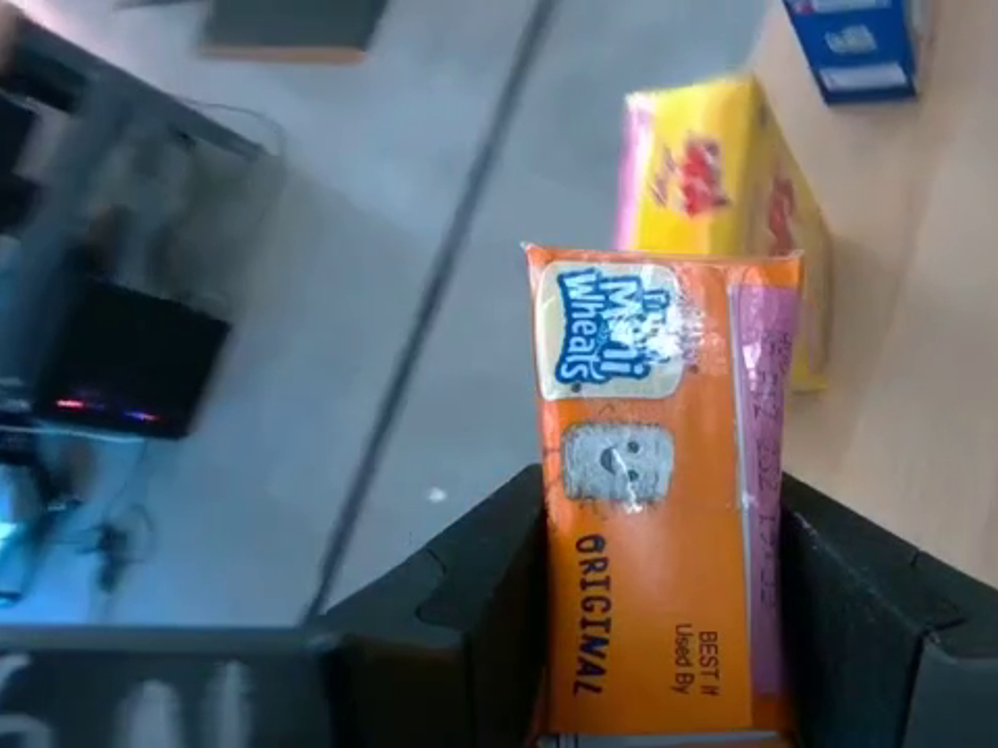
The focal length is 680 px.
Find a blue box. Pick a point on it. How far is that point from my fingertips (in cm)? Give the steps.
Where the fingertips would meet: at (659, 497), depth ≈ 11.0 cm
Blue box: at (863, 34), depth ≈ 25.9 cm
Ahead = object depth − fingertip depth = 25.9 − 11.0 = 14.9 cm
Right of the fingertips ≈ 9.3 cm
Down from the fingertips ≈ -15.3 cm
Straight-line distance = √(ahead² + right² + down²) = √(14.9² + 9.3² + (-15.3)²) = 23.3 cm
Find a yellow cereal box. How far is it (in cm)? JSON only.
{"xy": [714, 190], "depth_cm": 19.0}
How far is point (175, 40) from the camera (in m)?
3.376
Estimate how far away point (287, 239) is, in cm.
241.9
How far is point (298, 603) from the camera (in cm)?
195.4
